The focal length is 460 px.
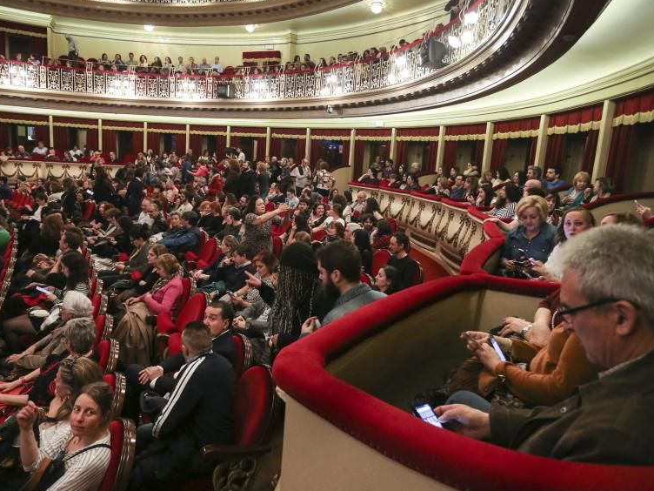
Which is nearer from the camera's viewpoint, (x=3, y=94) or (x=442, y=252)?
(x=442, y=252)

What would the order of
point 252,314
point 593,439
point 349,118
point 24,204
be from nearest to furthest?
1. point 593,439
2. point 252,314
3. point 24,204
4. point 349,118

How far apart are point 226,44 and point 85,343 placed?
62.1ft

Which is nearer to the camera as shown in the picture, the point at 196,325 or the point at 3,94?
the point at 196,325

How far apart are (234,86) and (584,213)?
15.9 meters

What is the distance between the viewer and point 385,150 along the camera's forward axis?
15910 mm

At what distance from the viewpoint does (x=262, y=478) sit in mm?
2847

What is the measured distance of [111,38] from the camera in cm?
1895

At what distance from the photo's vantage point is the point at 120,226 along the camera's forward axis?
6.57m

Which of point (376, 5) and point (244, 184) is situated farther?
point (376, 5)

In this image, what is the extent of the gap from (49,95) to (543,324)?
19.1m

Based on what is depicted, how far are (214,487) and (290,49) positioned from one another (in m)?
18.4

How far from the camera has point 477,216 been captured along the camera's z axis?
19.5ft

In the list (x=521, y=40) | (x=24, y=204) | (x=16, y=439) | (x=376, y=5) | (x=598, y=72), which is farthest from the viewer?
(x=376, y=5)

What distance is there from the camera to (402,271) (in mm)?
4319

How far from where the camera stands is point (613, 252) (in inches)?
44.8

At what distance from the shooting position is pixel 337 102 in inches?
557

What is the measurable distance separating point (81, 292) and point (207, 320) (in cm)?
171

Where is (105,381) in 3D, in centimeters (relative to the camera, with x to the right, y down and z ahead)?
(-123, 76, 254)

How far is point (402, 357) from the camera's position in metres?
2.07

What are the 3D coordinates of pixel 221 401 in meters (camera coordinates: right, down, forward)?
(-0.54, 0.79, 2.33)

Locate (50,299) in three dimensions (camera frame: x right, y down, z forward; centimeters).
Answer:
(-266, 52, 434)

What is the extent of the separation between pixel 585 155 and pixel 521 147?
10.2 feet
